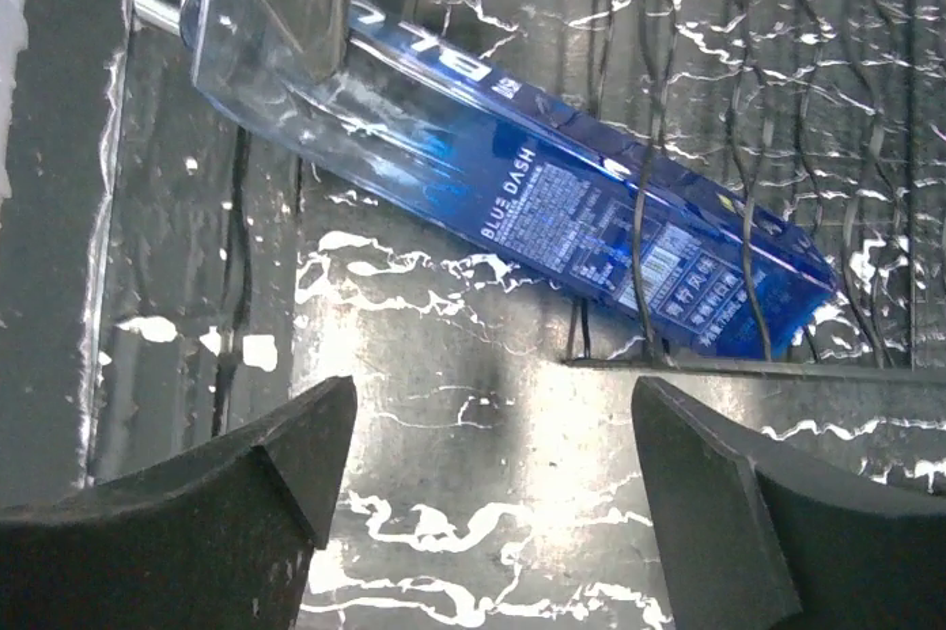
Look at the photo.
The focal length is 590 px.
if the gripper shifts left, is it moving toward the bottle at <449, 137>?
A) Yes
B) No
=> A
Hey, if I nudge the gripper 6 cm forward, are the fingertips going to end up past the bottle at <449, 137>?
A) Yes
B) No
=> B
